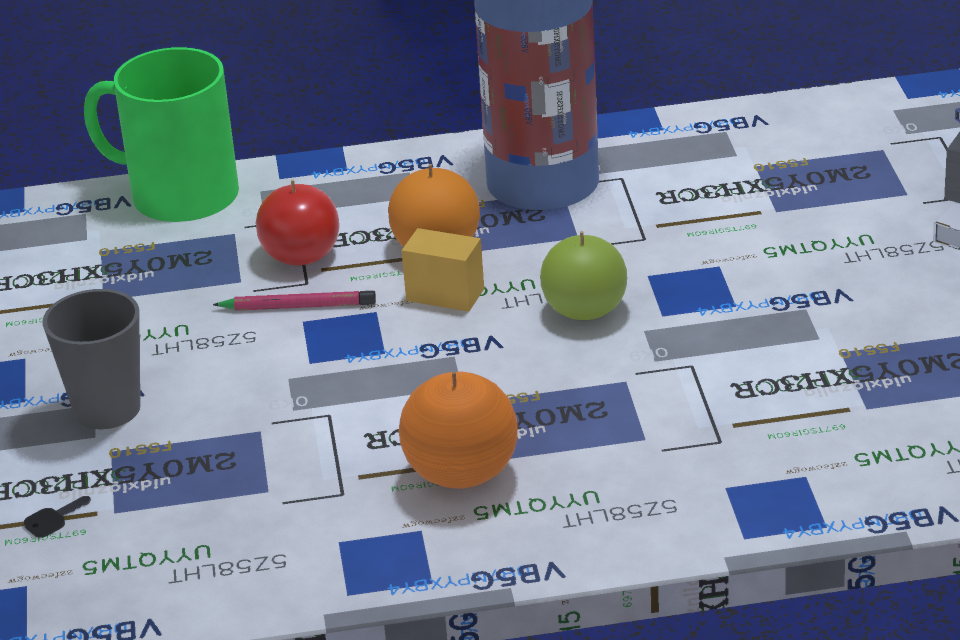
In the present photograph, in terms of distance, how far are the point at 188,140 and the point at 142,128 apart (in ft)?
0.117

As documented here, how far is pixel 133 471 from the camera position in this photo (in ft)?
5.736

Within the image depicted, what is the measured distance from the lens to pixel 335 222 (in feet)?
6.318

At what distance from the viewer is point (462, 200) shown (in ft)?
6.263

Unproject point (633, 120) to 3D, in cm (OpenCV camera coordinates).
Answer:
(12.4, -16.1, 209.0)

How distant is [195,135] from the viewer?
1966mm

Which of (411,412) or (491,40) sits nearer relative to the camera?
(411,412)

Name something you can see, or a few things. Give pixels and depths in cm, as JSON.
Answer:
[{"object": "key", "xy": [52, 518], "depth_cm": 170.7}, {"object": "cup", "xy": [97, 354], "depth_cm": 174.3}]

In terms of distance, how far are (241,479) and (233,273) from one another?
25.1 cm

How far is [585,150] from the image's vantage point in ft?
6.480

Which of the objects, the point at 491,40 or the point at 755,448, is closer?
the point at 755,448

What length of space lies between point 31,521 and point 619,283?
44.5 cm

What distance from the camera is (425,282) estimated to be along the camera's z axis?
188.0cm

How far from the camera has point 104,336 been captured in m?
1.804

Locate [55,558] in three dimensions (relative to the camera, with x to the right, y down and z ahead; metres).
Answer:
(-0.275, 0.154, 1.678)

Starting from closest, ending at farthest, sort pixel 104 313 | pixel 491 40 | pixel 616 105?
pixel 104 313 → pixel 491 40 → pixel 616 105

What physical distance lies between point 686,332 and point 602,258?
0.265ft

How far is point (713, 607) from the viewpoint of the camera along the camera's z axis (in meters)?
1.641
